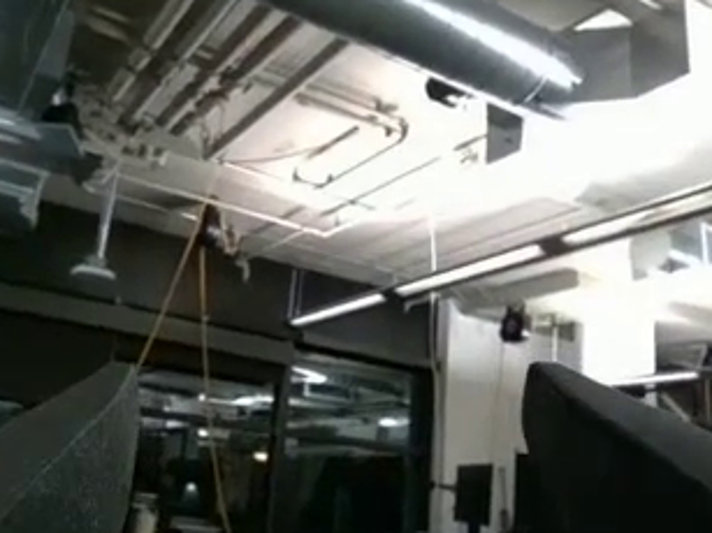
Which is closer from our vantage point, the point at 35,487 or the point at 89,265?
the point at 35,487

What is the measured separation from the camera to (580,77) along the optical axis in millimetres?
2805

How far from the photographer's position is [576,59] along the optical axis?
9.274 ft

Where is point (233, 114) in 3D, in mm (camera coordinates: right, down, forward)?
(-627, -766, 3783)

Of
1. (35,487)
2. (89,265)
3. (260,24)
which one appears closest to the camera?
(35,487)

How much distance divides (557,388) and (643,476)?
0.067 ft

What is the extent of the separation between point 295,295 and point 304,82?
6.548ft

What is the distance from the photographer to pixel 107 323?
182.33 inches

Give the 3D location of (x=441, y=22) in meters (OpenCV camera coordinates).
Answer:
(0.259, -0.757, 2.382)

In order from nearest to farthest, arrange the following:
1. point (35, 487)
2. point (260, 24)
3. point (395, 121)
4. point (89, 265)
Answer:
point (35, 487)
point (260, 24)
point (395, 121)
point (89, 265)

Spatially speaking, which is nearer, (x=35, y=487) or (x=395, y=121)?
(x=35, y=487)

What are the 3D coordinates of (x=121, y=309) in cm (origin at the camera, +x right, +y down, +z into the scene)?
(-149.6, 27.2, 468.9)

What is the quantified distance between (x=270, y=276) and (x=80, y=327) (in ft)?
4.303

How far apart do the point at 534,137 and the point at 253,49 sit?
1.299m

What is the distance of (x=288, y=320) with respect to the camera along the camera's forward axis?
5.101 metres

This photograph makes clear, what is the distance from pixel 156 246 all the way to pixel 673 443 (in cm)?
503.4

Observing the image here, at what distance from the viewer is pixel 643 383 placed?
5.102 meters

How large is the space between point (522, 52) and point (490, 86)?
0.159 metres

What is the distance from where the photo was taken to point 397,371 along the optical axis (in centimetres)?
525.3

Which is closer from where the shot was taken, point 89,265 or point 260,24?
point 260,24

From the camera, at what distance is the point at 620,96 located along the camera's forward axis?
2783 millimetres

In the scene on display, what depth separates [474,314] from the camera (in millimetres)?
5302

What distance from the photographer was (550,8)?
288.7cm
